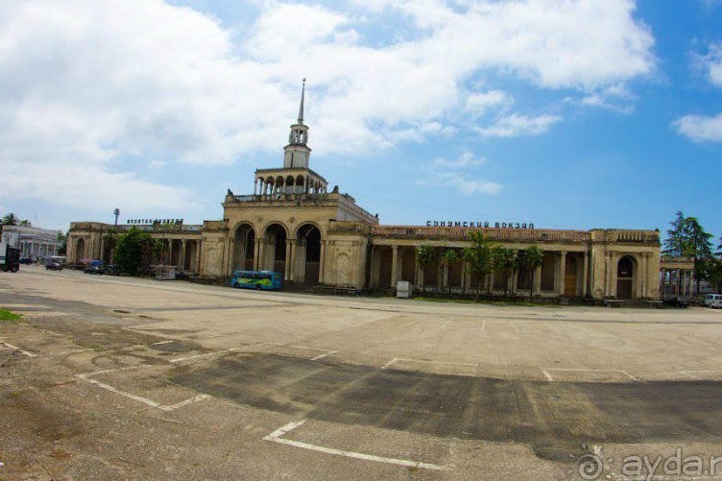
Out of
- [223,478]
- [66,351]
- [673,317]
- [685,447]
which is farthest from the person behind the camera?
[673,317]

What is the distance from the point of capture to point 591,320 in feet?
94.4

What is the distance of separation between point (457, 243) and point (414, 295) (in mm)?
8236

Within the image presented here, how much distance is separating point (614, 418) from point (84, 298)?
26.0 metres

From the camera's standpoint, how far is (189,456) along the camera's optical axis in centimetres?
545

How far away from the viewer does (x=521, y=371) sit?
11.2 m

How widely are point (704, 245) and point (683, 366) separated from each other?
3072 inches

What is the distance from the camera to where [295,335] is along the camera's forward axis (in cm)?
1570

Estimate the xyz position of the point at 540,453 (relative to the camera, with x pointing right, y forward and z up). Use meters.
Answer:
(2.49, 5.88, -2.97)

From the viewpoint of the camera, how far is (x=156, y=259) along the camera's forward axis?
74946mm

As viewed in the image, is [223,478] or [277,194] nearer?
[223,478]

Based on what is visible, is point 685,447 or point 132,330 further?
point 132,330

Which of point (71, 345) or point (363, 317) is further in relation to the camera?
point (363, 317)

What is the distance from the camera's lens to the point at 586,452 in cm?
595

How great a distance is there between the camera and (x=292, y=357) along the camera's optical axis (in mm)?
11556

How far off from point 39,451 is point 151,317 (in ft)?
44.2

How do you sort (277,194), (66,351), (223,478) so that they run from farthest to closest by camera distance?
(277,194) → (66,351) → (223,478)

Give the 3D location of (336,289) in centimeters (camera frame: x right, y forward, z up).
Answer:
(-298, 5145, -598)

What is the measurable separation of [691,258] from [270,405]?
64970 millimetres

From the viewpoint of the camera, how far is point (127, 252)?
69.1m

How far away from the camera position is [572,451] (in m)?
5.96

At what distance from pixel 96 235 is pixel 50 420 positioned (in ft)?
282

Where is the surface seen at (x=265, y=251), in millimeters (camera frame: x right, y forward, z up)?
(-13468, 59623, -1506)
